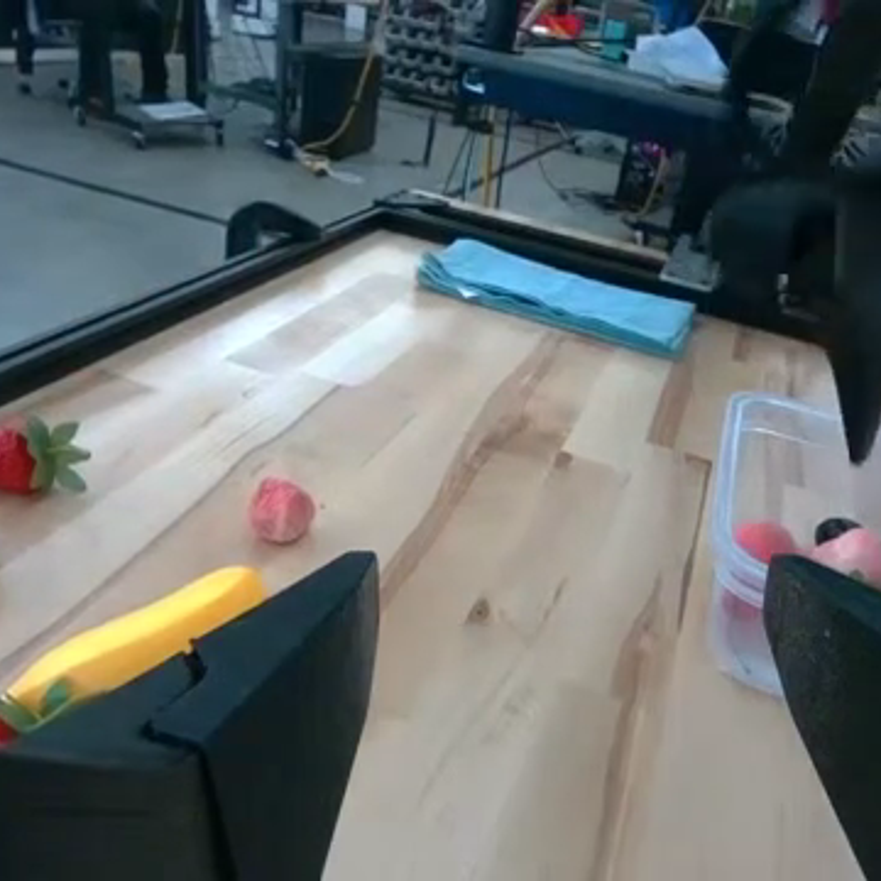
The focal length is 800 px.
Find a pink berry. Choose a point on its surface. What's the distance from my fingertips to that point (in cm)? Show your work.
Where the fingertips would meet: at (577, 587), depth ≈ 11.0 cm
Pink berry: at (282, 510), depth ≈ 35.6 cm
Forward = object depth − fingertip depth = 35.6 − 11.0 = 24.6 cm
Right of the fingertips ≈ -10.9 cm
Down from the fingertips ≈ 0.9 cm
Straight-line distance = √(forward² + right² + down²) = √(24.6² + (-10.9)² + 0.9²) = 26.9 cm
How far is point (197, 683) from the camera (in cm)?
6.8
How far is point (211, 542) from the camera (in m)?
0.357
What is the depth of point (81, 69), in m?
3.881
